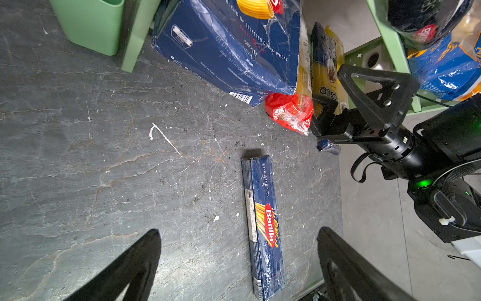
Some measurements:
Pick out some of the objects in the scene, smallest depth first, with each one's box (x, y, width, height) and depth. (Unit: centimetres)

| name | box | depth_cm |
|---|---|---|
| blue spaghetti box | [152, 0, 149, 106] | 14.7 |
| green plastic container | [121, 0, 40, 72] | 15.7 |
| green plastic container | [50, 0, 75, 55] | 18.8 |
| blue spaghetti box | [242, 156, 42, 145] | 34.1 |
| yellow food package | [311, 22, 37, 96] | 37.3 |

